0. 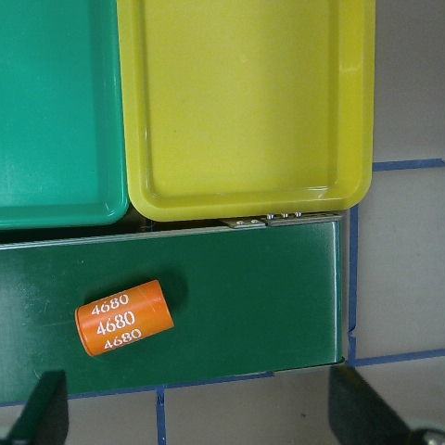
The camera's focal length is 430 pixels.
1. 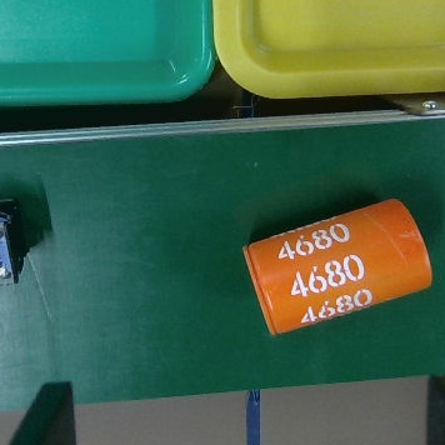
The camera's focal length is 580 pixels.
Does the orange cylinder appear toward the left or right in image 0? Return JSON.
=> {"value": "left"}
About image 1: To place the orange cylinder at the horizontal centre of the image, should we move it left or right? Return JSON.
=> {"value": "left"}
